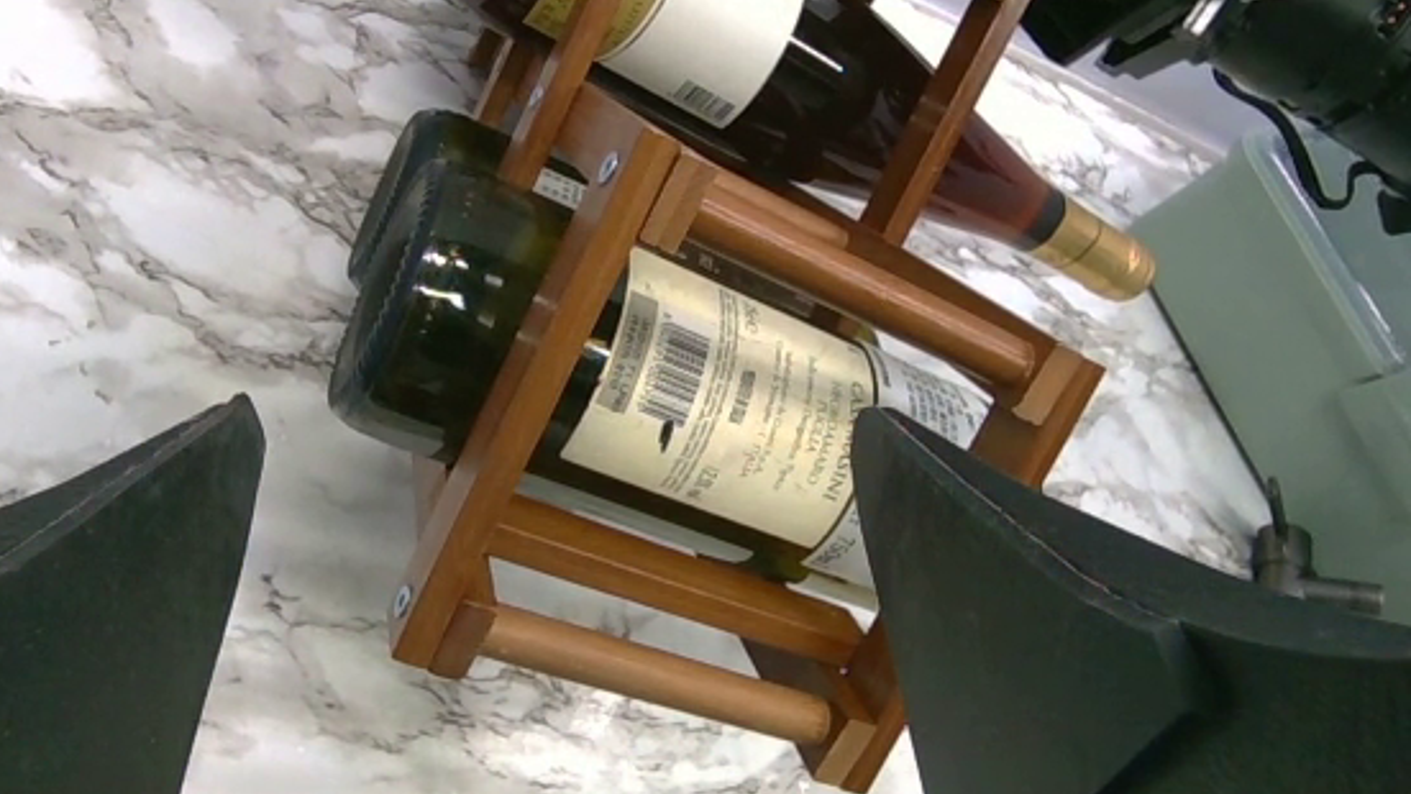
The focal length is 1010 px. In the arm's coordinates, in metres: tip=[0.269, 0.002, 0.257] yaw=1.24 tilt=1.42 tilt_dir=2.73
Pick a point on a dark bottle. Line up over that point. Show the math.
Dark bottle: at (782, 78)
Where the gripper would land: (246, 682)
Gap right in the image ≈ 0.119 m
Gap up in the image ≈ 0.182 m
Image right, in the arm's axes = (cos(yaw), sin(yaw)) = (cos(1.24), sin(1.24)) = (0.325, 0.946)
Image up, in the arm's axes = (-sin(yaw), cos(yaw)) = (-0.946, 0.325)
Move = gap right · image right + gap up · image up = 0.119 · (0.325, 0.946) + 0.182 · (-0.946, 0.325) = (-0.133, 0.172) m
Target = tip + move = (0.269, 0.002) + (-0.133, 0.172) = (0.136, 0.174) m
Length of the move = √((-0.133)² + 0.172²) = 0.217 m
Lined up before moving (within 0.02 m)? 0.217 ≥ 0.02, so no
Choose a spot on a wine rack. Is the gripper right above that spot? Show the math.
Wine rack: at (823, 692)
Where the gripper would land: (246, 682)
Gap right in the image ≈ 0.118 m
Gap up in the image ≈ -0.018 m
Image right, in the arm's axes = (cos(yaw), sin(yaw)) = (cos(1.24), sin(1.24)) = (0.325, 0.946)
Image up, in the arm's axes = (-sin(yaw), cos(yaw)) = (-0.946, 0.325)
Move = gap right · image right + gap up · image up = 0.118 · (0.325, 0.946) + (-0.018) · (-0.946, 0.325) = (0.055, 0.106) m
Target = tip + move = (0.269, 0.002) + (0.055, 0.106) = (0.324, 0.108) m
Length of the move = √(0.055² + 0.106²) = 0.119 m
Lined up (within 0.02 m)? 0.119 ≥ 0.02, so no
